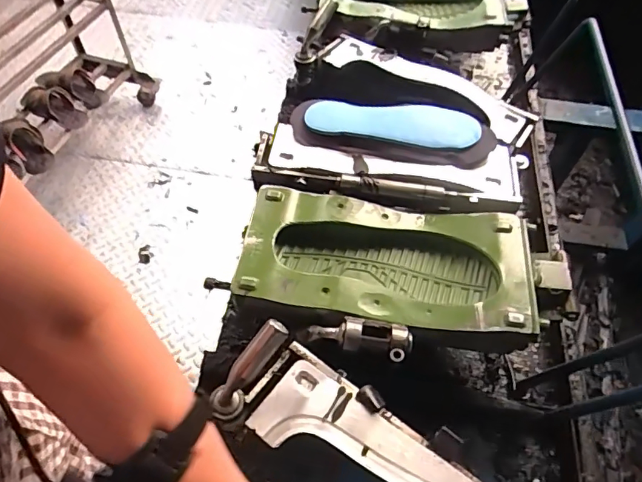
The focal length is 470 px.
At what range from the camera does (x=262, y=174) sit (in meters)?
0.664

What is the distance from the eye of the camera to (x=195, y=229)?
1609mm

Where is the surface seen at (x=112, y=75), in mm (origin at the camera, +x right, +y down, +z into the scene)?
(-852, -674, 1937)

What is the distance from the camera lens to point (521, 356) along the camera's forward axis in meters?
0.689

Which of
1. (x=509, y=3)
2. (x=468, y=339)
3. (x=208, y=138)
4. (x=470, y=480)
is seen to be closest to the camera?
(x=470, y=480)

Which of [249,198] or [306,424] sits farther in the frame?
[249,198]

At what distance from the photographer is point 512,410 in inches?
24.42

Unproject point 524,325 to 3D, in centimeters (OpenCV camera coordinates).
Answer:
(22.1, 9.2, 51.6)

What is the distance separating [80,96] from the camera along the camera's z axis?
5.491ft

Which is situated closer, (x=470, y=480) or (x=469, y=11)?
(x=470, y=480)

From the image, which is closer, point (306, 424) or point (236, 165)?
point (306, 424)

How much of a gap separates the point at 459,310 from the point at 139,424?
0.364 m

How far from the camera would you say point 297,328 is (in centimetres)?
56.0

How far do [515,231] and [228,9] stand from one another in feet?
7.254

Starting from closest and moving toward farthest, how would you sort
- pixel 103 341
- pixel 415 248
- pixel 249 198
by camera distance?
1. pixel 103 341
2. pixel 415 248
3. pixel 249 198

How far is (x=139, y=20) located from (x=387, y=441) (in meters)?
2.325

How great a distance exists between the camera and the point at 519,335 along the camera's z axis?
1.723 feet

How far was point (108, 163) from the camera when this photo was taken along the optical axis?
1.755m

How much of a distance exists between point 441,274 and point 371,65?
398 millimetres

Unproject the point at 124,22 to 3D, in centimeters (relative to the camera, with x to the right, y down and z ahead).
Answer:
(-91.7, -102.2, 221.3)

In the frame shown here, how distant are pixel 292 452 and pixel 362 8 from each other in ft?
2.671

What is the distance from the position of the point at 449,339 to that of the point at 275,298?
0.207 m

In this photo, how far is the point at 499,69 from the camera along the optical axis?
108.9 cm
